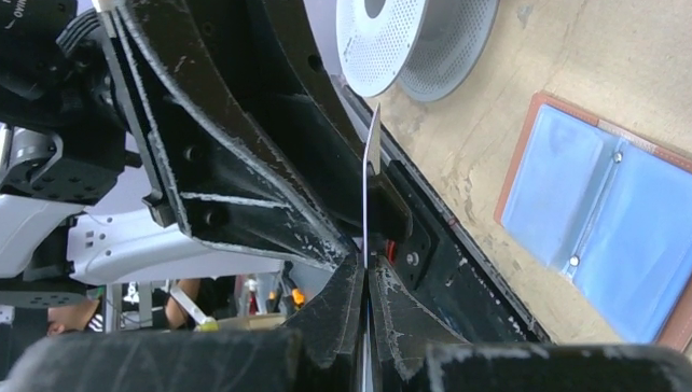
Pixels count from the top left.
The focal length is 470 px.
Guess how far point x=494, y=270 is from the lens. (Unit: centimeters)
37
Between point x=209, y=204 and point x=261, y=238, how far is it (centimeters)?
3
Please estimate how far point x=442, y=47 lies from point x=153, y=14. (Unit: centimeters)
32
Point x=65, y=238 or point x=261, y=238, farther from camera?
point x=65, y=238
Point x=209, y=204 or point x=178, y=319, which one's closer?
point x=209, y=204
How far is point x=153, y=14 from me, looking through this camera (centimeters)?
16
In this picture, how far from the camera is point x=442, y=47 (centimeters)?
43
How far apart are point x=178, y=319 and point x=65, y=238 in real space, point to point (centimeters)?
85
